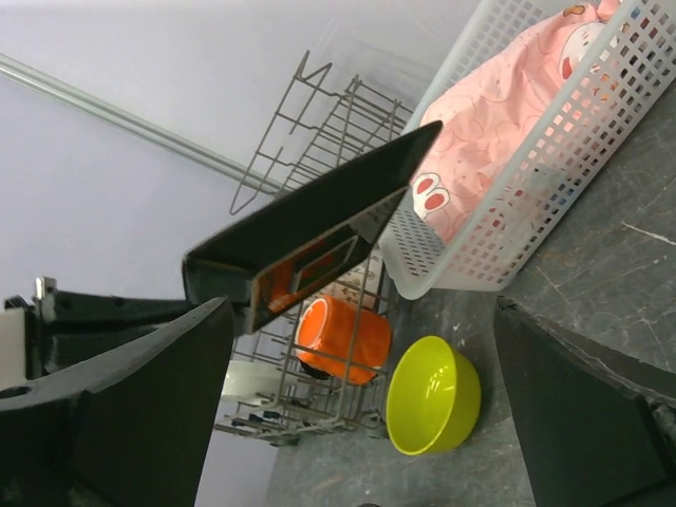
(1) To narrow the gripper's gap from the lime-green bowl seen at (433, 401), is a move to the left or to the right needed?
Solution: Right
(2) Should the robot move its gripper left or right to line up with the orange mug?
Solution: Left
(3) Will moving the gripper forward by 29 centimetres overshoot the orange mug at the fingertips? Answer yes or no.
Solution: Yes
